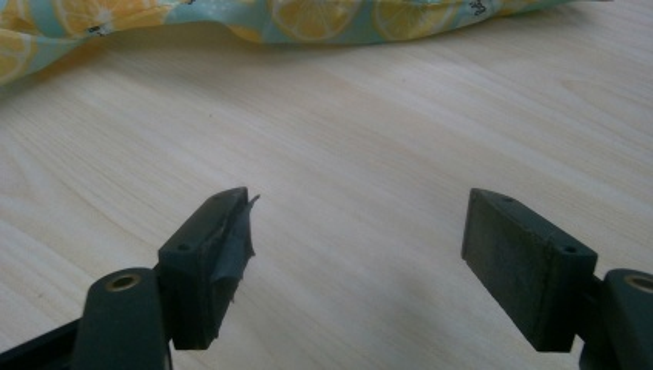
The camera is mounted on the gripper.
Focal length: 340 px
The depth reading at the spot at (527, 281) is 7 cm.
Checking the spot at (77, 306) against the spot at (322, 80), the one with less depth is the spot at (77, 306).
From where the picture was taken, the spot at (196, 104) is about 16 cm away.
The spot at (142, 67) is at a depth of 18 cm.
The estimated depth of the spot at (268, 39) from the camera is 18 cm.
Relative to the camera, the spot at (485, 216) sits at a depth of 9 cm.
